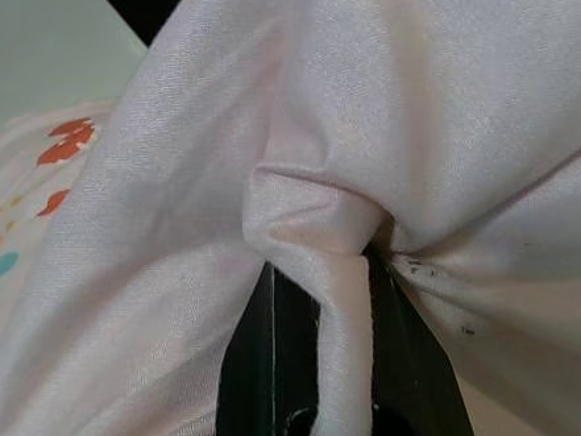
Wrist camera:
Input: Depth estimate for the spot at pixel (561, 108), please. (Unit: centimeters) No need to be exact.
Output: 7 cm
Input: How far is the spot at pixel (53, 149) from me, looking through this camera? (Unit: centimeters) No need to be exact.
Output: 22 cm
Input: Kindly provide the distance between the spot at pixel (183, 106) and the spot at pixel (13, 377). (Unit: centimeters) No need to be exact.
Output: 6 cm
